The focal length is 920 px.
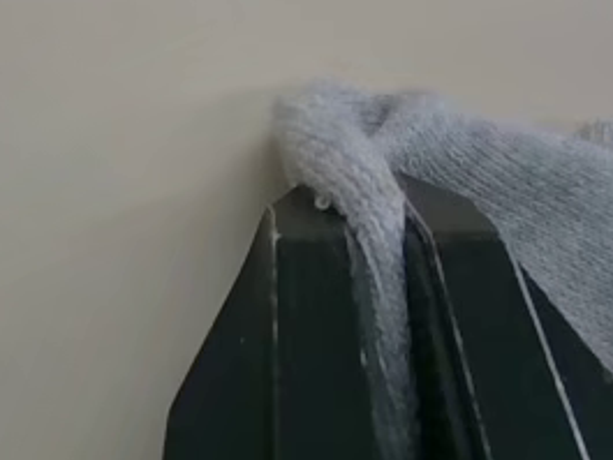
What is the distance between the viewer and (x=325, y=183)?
0.085 meters

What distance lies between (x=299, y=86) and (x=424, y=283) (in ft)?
0.142

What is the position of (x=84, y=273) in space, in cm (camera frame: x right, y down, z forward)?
(-2.4, 0.5, 9.7)

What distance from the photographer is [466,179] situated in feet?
0.318

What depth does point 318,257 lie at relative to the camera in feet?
0.242

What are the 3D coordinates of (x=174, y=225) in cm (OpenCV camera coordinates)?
(-1.5, -0.1, 10.1)

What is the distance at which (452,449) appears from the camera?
0.064 meters

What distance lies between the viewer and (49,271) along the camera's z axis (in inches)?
3.82

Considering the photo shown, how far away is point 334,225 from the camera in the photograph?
0.079 m

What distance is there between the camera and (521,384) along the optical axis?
2.59 inches

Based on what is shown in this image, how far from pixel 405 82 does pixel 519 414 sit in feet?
0.187

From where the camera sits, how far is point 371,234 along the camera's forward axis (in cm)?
7.8

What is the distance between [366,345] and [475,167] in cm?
3.5

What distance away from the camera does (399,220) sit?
0.079 meters

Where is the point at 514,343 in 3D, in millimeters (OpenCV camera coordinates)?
(15, 8, 68)
